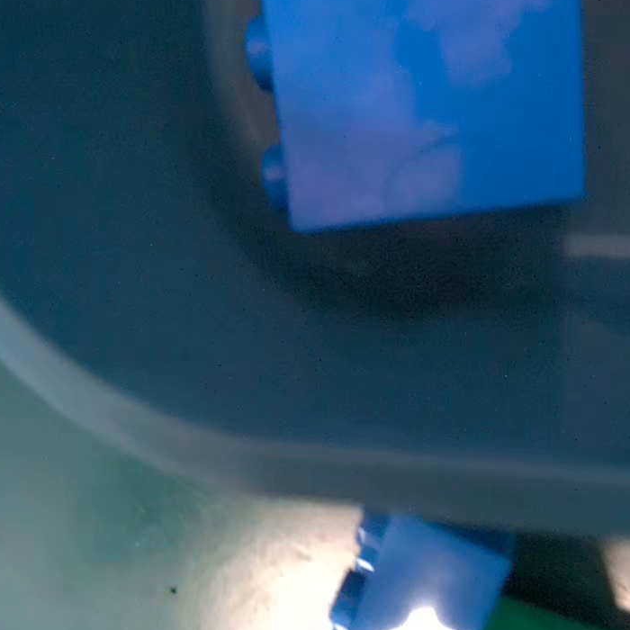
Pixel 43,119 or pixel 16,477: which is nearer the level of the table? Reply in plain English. It's pixel 16,477.
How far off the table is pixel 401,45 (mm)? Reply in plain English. Its height is 33 millimetres.
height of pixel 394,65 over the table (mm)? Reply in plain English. Its height is 33 millimetres.
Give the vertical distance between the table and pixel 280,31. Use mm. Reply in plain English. Its height is 34 millimetres.
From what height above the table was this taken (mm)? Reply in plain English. It's 112 millimetres up.
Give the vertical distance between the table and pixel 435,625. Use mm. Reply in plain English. It's 30 millimetres up.
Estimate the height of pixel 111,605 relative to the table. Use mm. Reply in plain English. Its height is 0 millimetres.
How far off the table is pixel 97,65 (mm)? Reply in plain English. It's 36 millimetres up.
